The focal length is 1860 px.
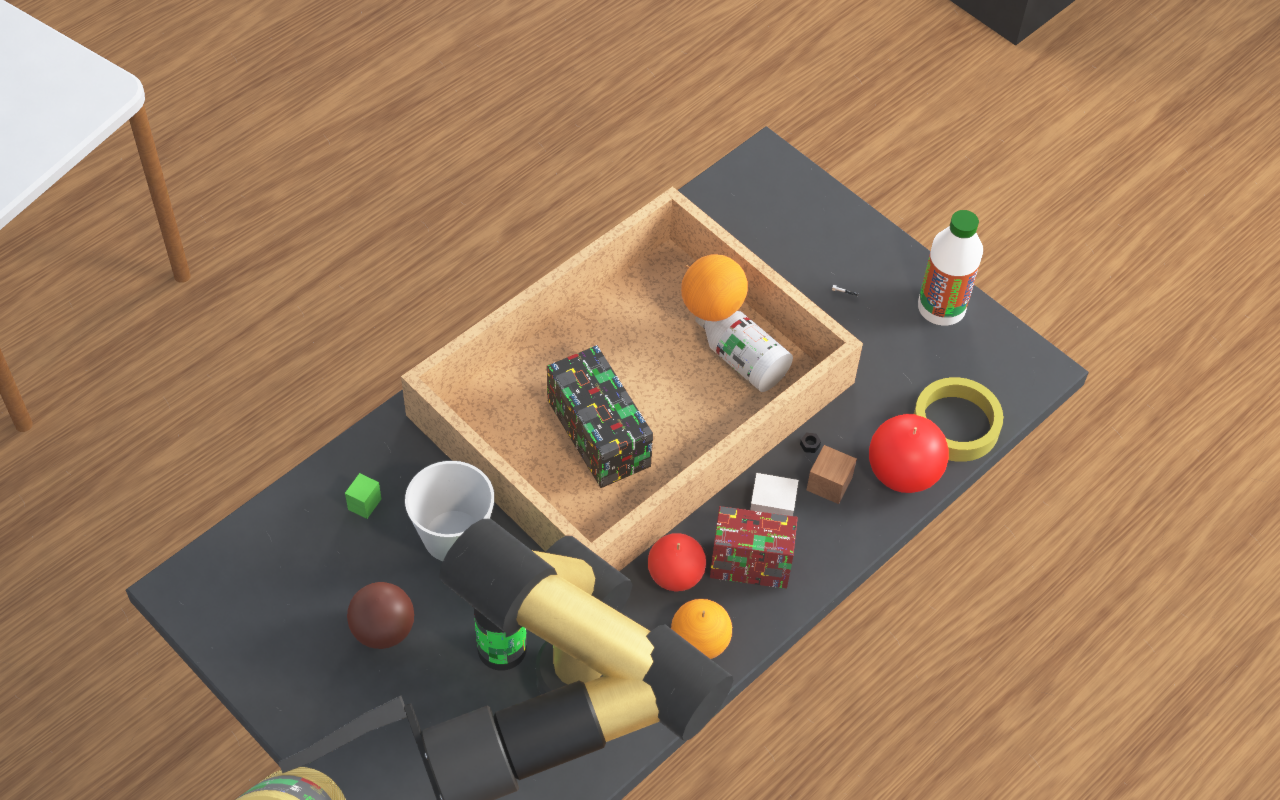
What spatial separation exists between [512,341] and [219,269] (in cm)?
130.9

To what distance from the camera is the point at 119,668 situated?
2.801 metres

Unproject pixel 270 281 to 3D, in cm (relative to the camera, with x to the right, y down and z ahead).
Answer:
(-64.1, -20.6, 322.3)

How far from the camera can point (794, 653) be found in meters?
2.849

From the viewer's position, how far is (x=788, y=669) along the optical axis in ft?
9.295

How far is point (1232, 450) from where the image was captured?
308.4cm

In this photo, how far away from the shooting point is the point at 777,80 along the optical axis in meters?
3.529

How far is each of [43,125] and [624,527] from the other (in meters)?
1.383

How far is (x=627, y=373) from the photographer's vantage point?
6.816ft

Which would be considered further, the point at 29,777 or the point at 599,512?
the point at 29,777

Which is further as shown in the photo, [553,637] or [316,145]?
[316,145]

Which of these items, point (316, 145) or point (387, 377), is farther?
point (316, 145)

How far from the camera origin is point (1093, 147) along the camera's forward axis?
3456 mm

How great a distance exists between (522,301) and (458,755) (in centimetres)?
68.4

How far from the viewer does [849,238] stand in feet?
7.221

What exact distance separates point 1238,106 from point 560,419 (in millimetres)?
2015

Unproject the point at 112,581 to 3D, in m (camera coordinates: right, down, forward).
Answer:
(-0.819, 0.282, 2.884)
